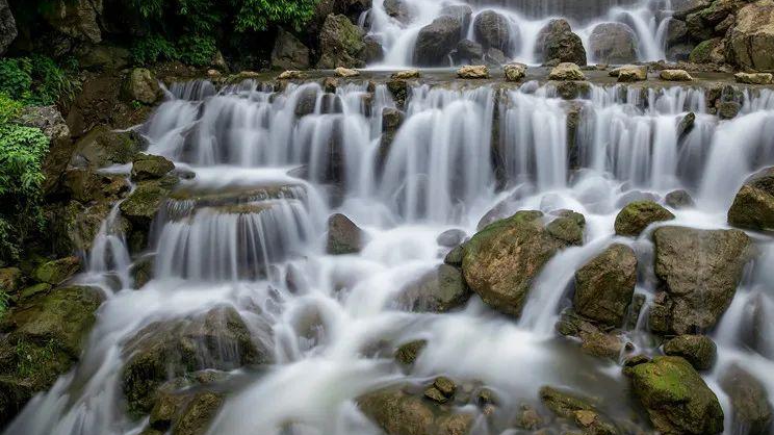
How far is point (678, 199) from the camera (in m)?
7.180
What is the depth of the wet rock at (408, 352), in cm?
556.2
